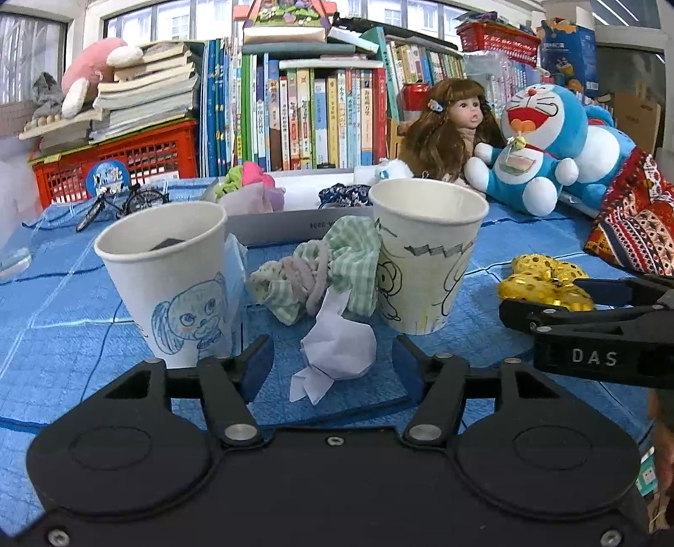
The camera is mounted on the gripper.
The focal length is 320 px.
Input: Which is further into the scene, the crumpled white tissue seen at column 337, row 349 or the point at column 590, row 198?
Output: the point at column 590, row 198
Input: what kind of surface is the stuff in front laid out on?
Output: It's all on a blue cloth with a pattern of lighter lines.
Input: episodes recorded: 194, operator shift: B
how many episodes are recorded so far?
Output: 194 episodes have been recorded.
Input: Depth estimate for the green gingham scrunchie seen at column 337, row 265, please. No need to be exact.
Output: 19 cm
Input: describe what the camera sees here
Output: A black gripper faces two paper cups with drawings on them, a crumpled white paper and a gingham scrunchie, with books, a doll and plush toys behind.
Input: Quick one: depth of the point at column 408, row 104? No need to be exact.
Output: 55 cm
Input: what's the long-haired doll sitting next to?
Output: a blue and white Doraemon plush
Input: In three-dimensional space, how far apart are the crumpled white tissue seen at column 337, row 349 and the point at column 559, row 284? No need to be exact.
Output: 17 cm
